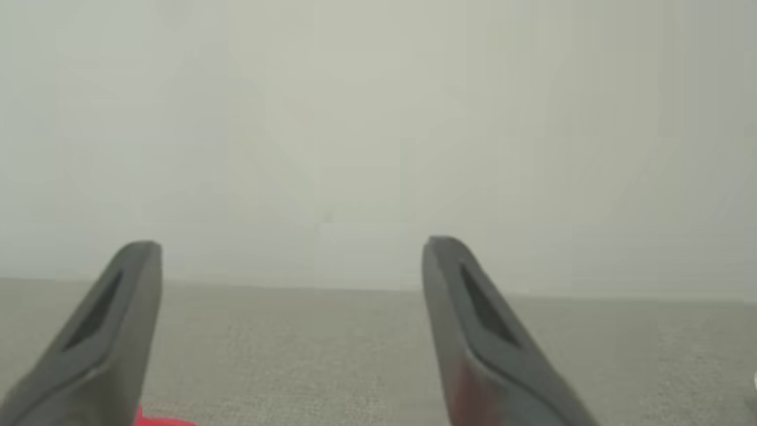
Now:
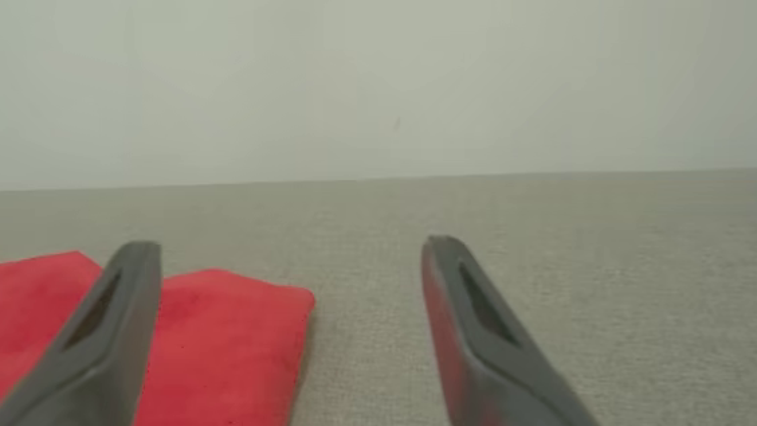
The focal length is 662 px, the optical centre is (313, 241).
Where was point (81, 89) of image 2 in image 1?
[1, 174]
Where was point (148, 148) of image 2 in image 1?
[66, 237]
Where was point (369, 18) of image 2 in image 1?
[291, 130]
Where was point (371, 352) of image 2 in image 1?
out of view
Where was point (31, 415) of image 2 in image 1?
on the gripper
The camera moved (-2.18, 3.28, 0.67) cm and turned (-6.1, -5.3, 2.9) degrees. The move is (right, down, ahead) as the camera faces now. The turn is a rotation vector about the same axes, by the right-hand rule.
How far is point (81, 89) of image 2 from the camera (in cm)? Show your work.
Same point in image 1: (1, 174)
Lens distortion: small
Without the rotation = (1, 174) rotated by (6.1, 5.3, -2.9) degrees = (64, 120)
Parallax in y = 120 - 89 = 31 px
Pixels from centre = 120 - 241 = -121 px
Depth = (focal length * move down - pixels from centre * move ahead) / parallax = (662 * 3.28 - (-121) * 0.67) / 31 = (2171.36 - (-81.07)) / 31 = 2252.43 / 31 = 72.7 cm
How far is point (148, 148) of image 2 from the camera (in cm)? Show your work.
Same point in image 1: (66, 237)
Lens distortion: small
Without the rotation = (66, 237) rotated by (6.1, 5.3, -2.9) degrees = (131, 178)
Parallax in y = 178 - 148 = 30 px
Pixels from centre = 178 - 241 = -63 px
Depth = (focal length * move down - pixels from centre * move ahead) / parallax = (662 * 3.28 - (-63) * 0.67) / 30 = (2171.36 - (-42.21)) / 30 = 2213.57 / 30 = 73.8 cm
